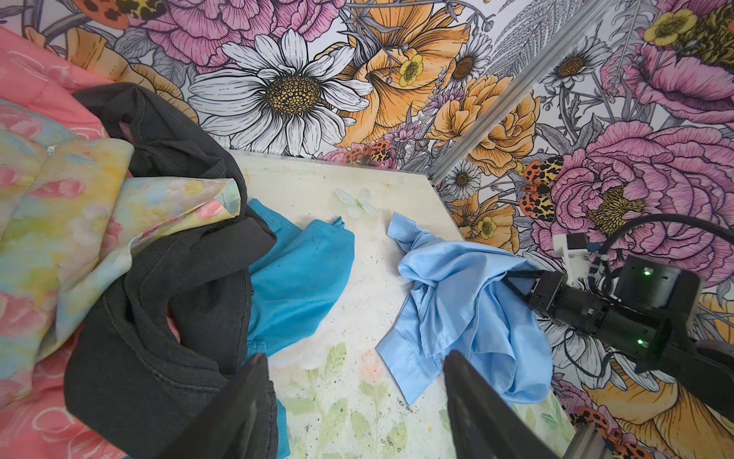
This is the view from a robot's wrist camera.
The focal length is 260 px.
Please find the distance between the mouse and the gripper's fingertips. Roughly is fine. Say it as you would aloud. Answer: no mouse in this image
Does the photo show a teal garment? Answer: yes
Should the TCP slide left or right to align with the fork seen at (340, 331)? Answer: not in view
